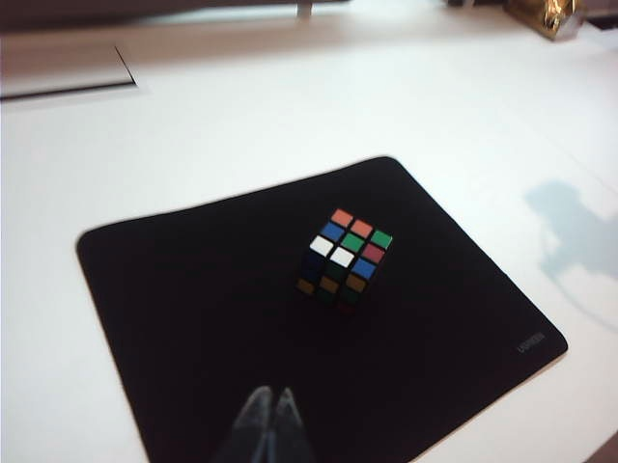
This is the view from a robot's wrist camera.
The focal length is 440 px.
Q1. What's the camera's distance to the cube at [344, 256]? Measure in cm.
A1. approx. 35.3 centimeters

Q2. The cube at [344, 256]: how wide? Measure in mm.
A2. approx. 56 millimeters

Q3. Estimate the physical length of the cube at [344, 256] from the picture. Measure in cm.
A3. approx. 8.1 centimeters

